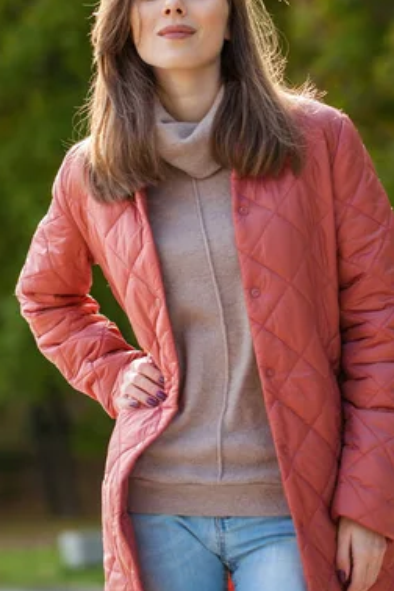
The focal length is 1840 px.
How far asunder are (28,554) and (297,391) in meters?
15.8

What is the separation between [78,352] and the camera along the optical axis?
4.23 m

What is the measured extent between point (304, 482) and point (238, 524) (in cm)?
17

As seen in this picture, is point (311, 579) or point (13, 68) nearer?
point (311, 579)

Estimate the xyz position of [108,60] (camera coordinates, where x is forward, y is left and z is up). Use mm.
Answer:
(3988, 192, 513)

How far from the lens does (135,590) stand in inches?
144

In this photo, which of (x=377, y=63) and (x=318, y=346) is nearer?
(x=318, y=346)

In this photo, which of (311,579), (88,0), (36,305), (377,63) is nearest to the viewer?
(311,579)

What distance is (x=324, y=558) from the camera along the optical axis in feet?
11.7

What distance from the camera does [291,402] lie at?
359cm

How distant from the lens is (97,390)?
4.15m

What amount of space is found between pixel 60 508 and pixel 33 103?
32.1 ft

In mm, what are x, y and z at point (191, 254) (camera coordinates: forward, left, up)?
(3737, 11, 84)

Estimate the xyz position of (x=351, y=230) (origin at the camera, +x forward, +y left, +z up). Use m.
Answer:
(3.69, -0.31, 0.13)

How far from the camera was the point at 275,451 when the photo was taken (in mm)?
3617

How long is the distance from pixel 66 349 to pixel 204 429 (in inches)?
25.7

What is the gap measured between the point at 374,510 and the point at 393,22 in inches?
502

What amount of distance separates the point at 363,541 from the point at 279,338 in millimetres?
431

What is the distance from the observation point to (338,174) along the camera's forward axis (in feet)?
12.2

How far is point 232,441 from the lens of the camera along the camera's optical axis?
3657 mm

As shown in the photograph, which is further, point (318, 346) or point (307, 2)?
point (307, 2)

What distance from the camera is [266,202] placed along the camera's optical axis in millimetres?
3673

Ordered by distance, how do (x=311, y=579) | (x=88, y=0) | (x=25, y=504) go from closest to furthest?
(x=311, y=579) → (x=88, y=0) → (x=25, y=504)
